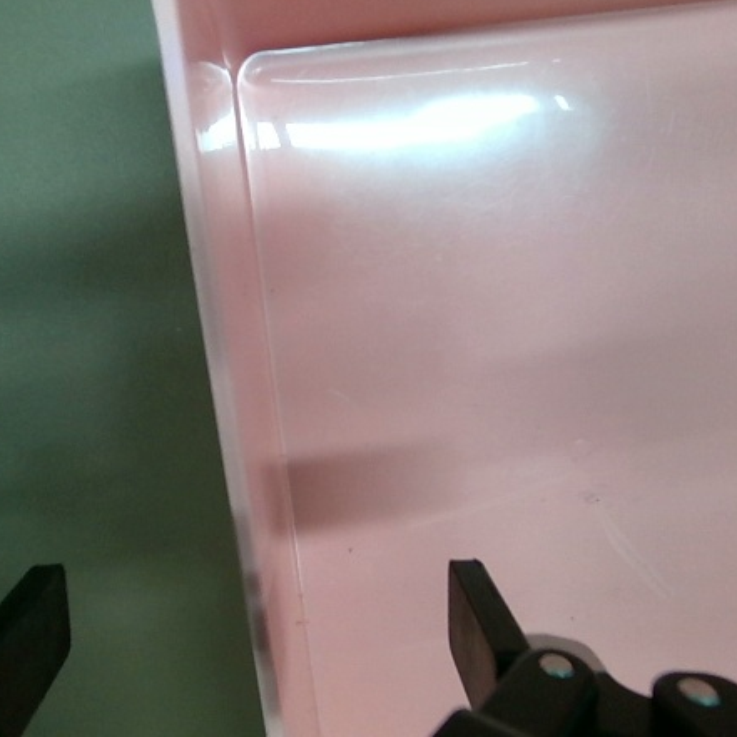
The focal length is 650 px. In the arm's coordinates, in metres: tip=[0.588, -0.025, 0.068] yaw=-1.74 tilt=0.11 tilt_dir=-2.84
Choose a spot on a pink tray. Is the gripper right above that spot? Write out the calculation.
Pink tray: at (507, 181)
Spot straight below the gripper: (258, 574)
Error right in the image: about 0.085 m
Error up in the image: about 0.098 m
Image right, in the arm's axes = (cos(yaw), sin(yaw)) = (cos(-1.74), sin(-1.74)) = (-0.168, -0.986)
Image up, in the arm's axes = (-sin(yaw), cos(yaw)) = (0.986, -0.168)
Move = error right * image right + error up * image up = 0.085 * (-0.168, -0.986) + 0.098 * (0.986, -0.168) = (0.082, -0.100) m
New position = tip + move = (0.588, -0.025) + (0.082, -0.100) = (0.670, -0.125) m
Length of the move = sqrt(0.082^2 + (-0.100)^2) = 0.129 m
Lined up (within 0.02 m)? 0.129 >= 0.02, so no
